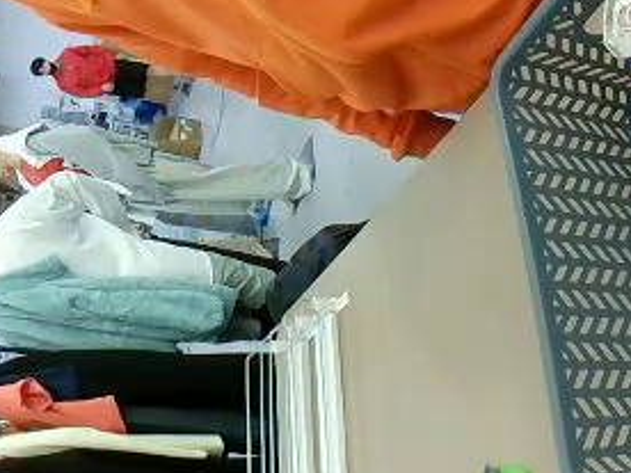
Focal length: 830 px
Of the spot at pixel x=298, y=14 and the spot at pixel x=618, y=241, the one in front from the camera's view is the spot at pixel x=618, y=241.
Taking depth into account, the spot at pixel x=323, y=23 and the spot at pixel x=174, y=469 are fifty-three inches apart.
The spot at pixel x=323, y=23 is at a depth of twenty-eight inches.
